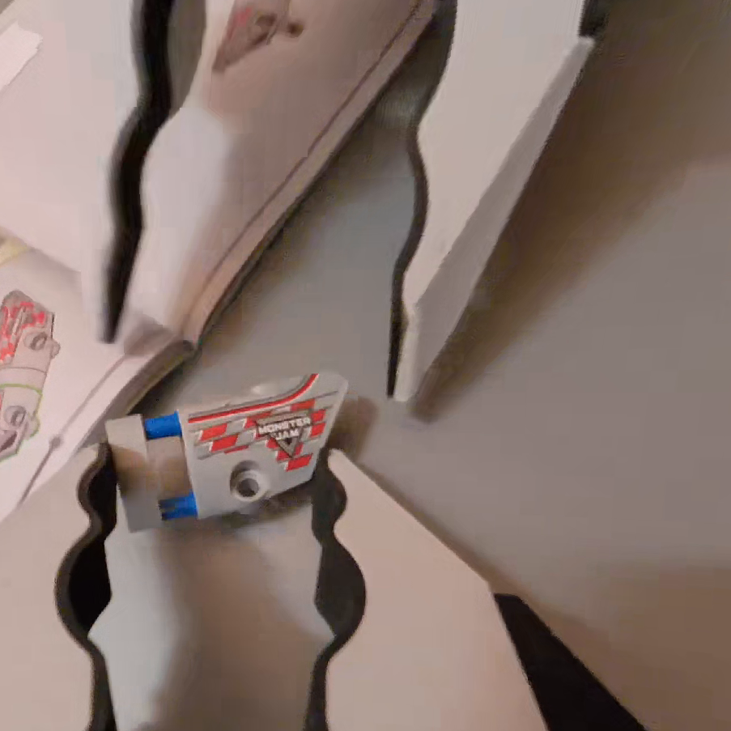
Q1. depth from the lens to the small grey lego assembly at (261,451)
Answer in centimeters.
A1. I'd say 14.0 cm.

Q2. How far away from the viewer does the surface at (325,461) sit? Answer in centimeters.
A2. Its depth is about 13.0 cm.

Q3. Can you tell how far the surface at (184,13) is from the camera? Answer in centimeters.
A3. It's about 15.4 cm away.

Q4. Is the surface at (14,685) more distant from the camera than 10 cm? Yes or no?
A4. No.

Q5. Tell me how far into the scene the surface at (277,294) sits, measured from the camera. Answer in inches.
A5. 7.2 in or so.

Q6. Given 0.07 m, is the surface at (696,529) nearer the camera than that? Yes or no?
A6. No.

